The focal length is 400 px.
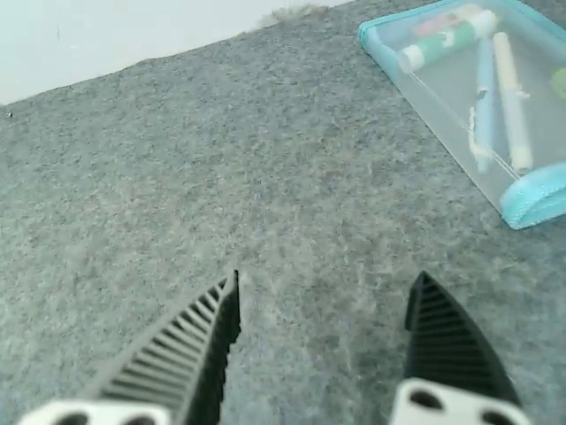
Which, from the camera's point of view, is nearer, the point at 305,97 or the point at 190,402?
the point at 190,402

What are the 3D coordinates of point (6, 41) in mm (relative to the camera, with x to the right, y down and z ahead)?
(-233, -147, 336)

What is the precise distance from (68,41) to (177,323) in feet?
1.13

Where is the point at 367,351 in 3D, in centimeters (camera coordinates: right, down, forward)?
(4.2, 6.7, 19.6)

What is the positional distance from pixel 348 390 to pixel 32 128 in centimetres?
33.3

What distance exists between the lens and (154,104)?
0.33m

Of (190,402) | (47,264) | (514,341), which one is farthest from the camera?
(47,264)

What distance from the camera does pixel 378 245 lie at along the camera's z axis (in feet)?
0.73

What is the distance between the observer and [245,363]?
20.6cm

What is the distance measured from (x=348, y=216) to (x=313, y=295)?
5.2 centimetres

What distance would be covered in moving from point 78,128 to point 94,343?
18.7 centimetres

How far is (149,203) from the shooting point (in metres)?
0.28

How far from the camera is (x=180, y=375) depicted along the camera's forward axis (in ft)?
0.28

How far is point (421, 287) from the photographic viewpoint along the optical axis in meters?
0.12

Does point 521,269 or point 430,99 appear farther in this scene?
point 430,99

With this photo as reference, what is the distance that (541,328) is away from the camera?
7.29 inches

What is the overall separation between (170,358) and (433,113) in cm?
23.3

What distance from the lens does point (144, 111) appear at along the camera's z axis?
326 millimetres

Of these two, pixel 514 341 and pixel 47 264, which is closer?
pixel 514 341

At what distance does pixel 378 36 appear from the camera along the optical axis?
0.998ft

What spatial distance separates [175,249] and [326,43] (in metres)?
0.20

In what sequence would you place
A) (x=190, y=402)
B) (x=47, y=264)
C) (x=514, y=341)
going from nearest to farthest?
1. (x=190, y=402)
2. (x=514, y=341)
3. (x=47, y=264)

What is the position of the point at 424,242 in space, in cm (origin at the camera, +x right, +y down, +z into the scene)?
(7.7, 1.5, 21.8)
